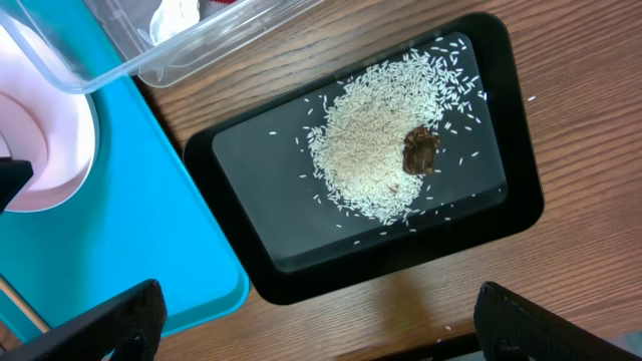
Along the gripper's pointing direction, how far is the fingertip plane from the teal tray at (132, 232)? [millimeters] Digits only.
219
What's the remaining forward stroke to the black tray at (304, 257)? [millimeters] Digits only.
211
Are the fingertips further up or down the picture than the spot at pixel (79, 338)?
Up.
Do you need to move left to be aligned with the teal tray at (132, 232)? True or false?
True.
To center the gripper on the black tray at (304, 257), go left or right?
left
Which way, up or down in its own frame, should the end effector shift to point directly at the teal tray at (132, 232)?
down
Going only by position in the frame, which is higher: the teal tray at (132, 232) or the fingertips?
The teal tray at (132, 232).
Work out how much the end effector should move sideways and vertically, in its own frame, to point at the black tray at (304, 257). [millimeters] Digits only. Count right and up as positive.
-16, -150
